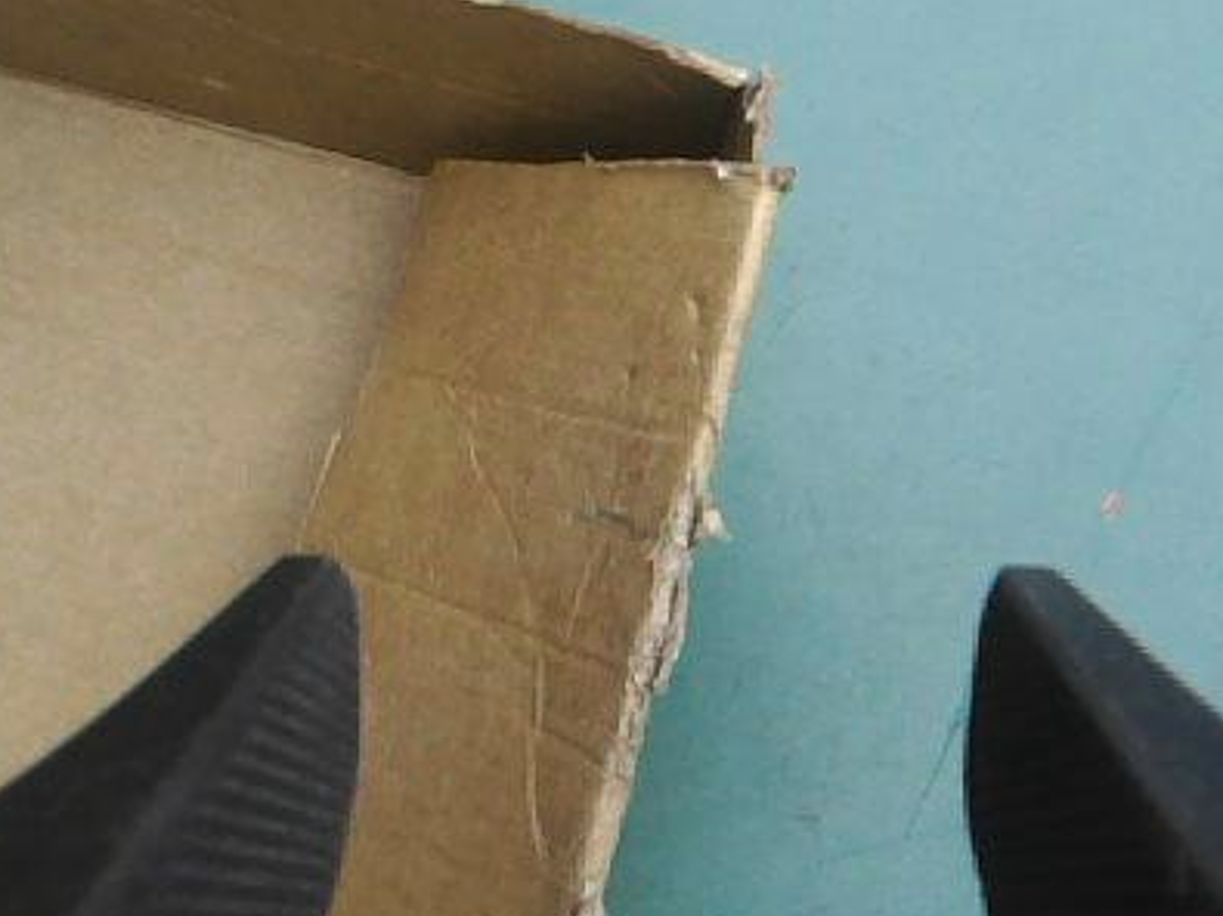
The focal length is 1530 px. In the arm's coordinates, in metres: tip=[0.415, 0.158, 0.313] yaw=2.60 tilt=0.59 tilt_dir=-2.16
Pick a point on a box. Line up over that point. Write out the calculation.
Box: pixel (128, 239)
Where the gripper would land: (617, 640)
Gap right in the picture ~ -0.104 m
Gap up in the picture ~ 0.079 m
Picture right, in the arm's axes = (cos(yaw), sin(yaw)) = (cos(2.60), sin(2.60)) = (-0.857, 0.516)
Picture up, in the arm's axes = (-sin(yaw), cos(yaw)) = (-0.516, -0.857)
Move = gap right * picture right + gap up * picture up = -0.104 * (-0.857, 0.516) + 0.079 * (-0.516, -0.857) = (0.048, -0.121) m
Goal = tip + move = (0.415, 0.158) + (0.048, -0.121) = (0.463, 0.037) m
Length of the move = sqrt(0.048**2 + (-0.121)**2) = 0.130 m
Already lined up (within 0.02 m)? 0.130 >= 0.02, so no
